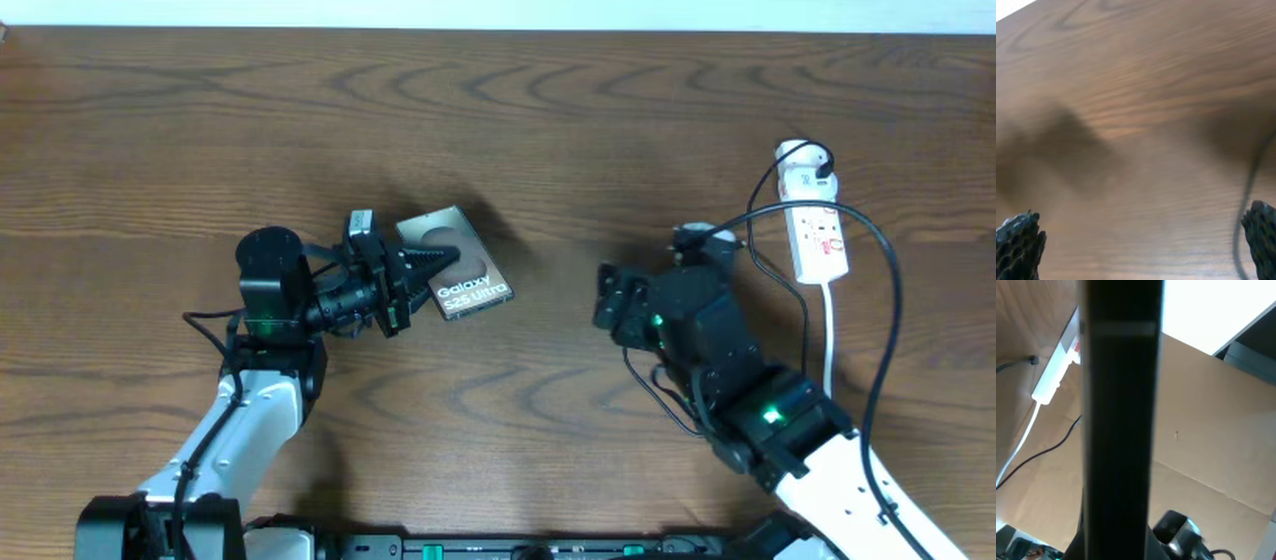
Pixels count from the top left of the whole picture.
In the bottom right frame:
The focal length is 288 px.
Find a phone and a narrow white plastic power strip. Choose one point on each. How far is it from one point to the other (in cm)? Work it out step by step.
Phone: pixel (1121, 405), depth: about 4.8 cm
Narrow white plastic power strip: pixel (1054, 369), depth: about 54.2 cm
Difference across the image: about 16.0 cm
Depth difference = 54.2 - 4.8 = 49.4 cm
Distance = sqrt(difference across the image^2 + depth difference^2) = sqrt(16.0^2 + 49.4^2) = 51.9 cm
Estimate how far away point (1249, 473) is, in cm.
94.7
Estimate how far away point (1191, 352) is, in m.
0.96
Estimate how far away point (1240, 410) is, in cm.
95.4
